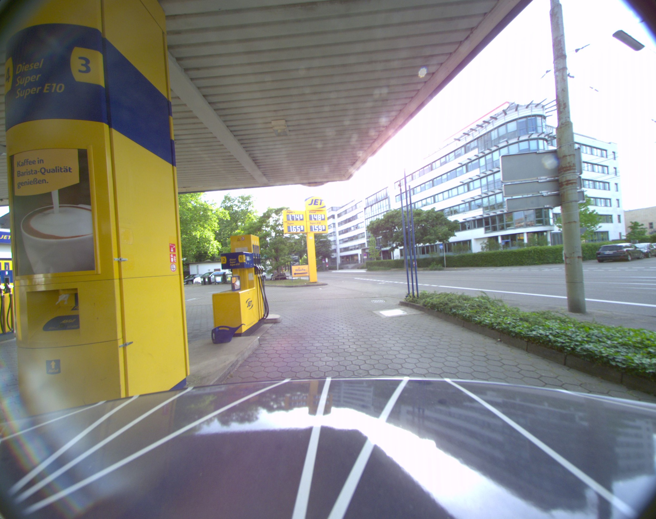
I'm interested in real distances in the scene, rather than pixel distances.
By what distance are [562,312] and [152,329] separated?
956 centimetres

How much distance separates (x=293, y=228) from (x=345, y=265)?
5168cm

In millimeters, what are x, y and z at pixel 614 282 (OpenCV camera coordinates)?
(13835, 988, 11188)

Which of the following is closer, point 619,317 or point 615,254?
point 619,317

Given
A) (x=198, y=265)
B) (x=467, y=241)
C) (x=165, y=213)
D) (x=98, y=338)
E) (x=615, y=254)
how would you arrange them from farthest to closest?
1. (x=467, y=241)
2. (x=198, y=265)
3. (x=615, y=254)
4. (x=165, y=213)
5. (x=98, y=338)

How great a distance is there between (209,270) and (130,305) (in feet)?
126

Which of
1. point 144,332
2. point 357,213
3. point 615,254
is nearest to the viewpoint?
point 144,332

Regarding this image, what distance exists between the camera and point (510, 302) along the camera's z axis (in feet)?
29.1

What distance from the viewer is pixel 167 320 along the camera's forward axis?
2.53 m

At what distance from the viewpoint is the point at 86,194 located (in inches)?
71.6

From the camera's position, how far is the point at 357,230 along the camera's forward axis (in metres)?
71.2

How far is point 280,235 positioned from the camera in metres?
26.3

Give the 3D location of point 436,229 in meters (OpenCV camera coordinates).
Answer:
(13.82, -4.16, 29.73)

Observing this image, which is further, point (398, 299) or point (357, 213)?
point (357, 213)

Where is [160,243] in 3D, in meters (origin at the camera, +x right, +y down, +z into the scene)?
(-1.85, -0.21, 2.52)

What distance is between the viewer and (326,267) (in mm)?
75377

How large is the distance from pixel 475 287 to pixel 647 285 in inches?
247

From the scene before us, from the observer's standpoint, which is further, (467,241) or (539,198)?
(467,241)

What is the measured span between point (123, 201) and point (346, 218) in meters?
76.5

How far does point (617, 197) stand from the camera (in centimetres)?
4522

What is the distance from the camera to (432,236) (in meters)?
29.9

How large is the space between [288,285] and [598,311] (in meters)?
17.2

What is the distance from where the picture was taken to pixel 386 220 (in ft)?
112
